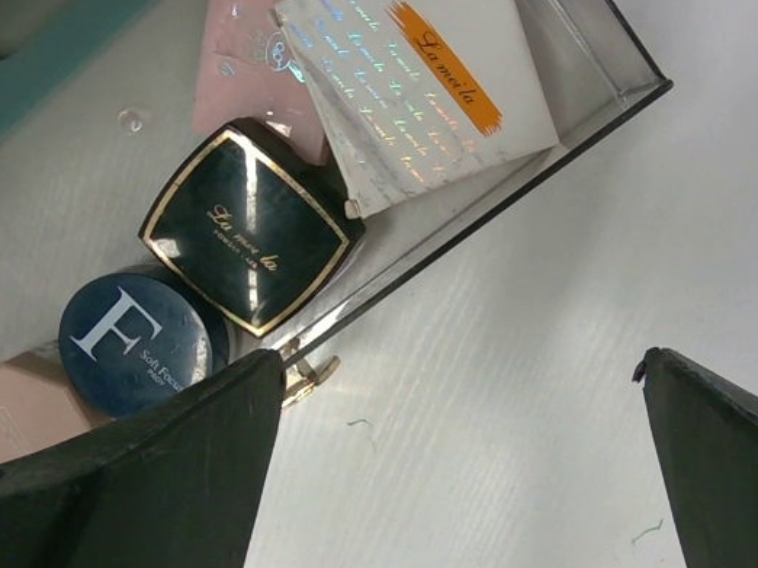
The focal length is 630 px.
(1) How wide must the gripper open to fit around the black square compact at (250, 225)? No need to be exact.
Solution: 7 cm
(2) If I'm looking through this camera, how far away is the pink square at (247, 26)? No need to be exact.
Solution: 23 cm
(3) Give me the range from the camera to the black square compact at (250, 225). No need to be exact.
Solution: 23 cm
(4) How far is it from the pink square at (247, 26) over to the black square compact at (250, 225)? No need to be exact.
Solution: 7 cm
